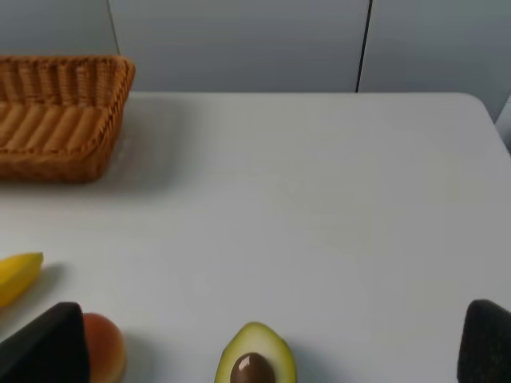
What's the depth to the avocado at [258, 357], in cm? Leave out the unit.
=> 37.0
Vertically, in the gripper's view, how far is the avocado at [258, 357] from the jaws' center line, in cm? Leave out the unit. Positive means down.
=> 18.4
